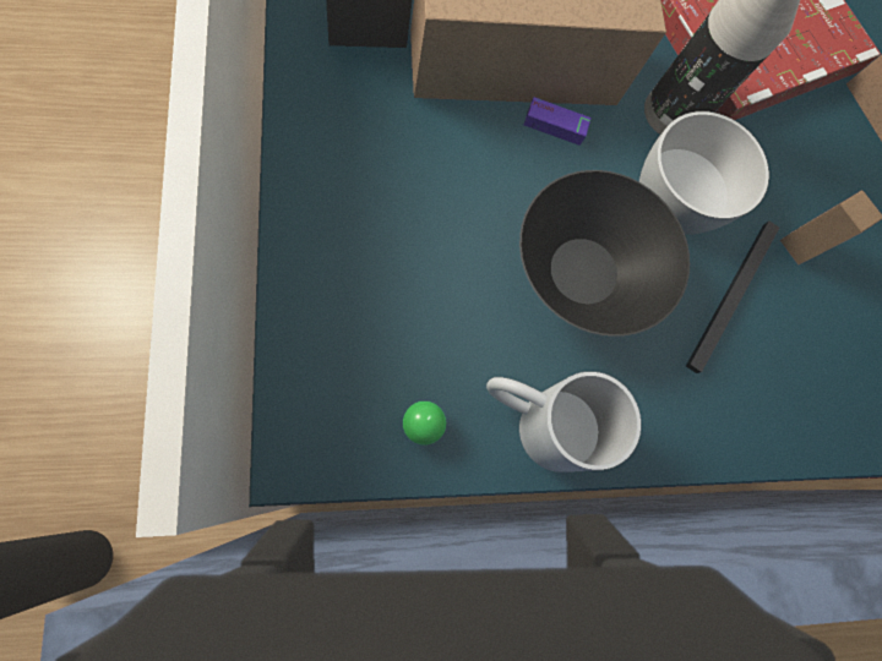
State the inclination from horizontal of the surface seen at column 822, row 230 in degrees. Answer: about 90°
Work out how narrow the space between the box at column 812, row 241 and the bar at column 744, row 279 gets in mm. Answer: about 9 mm
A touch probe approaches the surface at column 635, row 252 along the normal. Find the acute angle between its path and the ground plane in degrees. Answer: about 42°
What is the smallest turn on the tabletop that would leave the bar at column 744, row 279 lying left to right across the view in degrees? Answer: about 56°
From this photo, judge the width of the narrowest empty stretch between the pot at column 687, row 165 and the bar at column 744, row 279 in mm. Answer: about 35 mm
